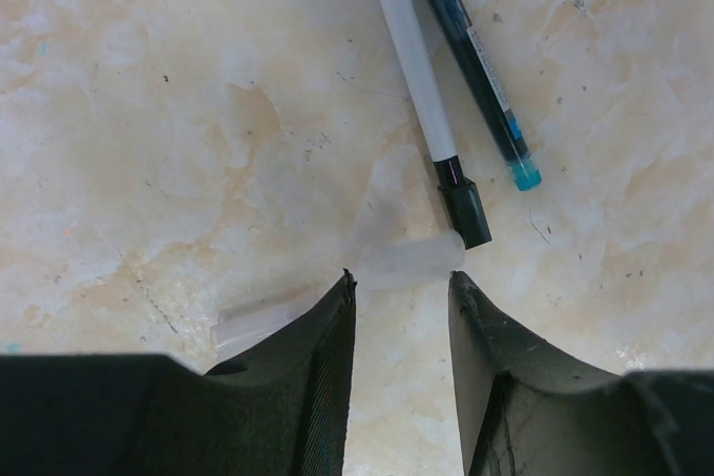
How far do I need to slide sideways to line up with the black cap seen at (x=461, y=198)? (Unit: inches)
0.8 inches to the right.
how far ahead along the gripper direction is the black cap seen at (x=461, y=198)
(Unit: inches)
Approx. 1.1 inches.
